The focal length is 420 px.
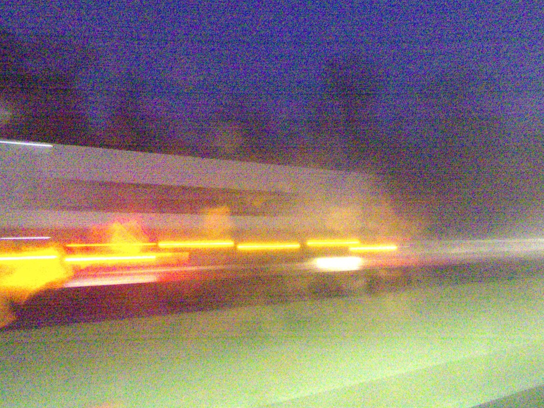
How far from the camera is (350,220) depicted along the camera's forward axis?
58.3 feet

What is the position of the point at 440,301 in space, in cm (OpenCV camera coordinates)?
(143, 80, 339)

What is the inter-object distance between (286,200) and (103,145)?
662 centimetres

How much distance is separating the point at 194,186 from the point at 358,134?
47.8m

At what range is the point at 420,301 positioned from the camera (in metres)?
3.30

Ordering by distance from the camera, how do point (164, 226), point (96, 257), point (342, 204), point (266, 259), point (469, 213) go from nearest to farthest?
point (96, 257) → point (164, 226) → point (266, 259) → point (342, 204) → point (469, 213)

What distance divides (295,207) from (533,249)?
11316 mm

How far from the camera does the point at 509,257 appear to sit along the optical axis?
644 cm

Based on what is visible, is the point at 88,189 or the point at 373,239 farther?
the point at 373,239

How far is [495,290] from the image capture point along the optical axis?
3.69 metres

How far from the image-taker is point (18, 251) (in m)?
13.0

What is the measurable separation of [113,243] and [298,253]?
6687mm

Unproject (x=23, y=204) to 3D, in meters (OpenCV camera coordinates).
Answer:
(-7.21, 0.02, 13.11)

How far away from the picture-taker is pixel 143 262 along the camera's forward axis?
14306 mm

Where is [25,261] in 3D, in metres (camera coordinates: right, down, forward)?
(-7.09, 1.61, 12.95)

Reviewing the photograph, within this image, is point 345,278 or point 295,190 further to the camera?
point 295,190

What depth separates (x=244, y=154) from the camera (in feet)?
52.1

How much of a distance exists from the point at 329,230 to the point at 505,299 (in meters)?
13.6

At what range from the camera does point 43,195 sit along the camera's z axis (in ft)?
43.7

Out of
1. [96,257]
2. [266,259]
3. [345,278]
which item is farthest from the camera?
[266,259]

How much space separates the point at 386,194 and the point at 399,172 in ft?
4.00

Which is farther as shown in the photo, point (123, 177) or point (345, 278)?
point (123, 177)

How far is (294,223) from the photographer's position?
54.7 ft
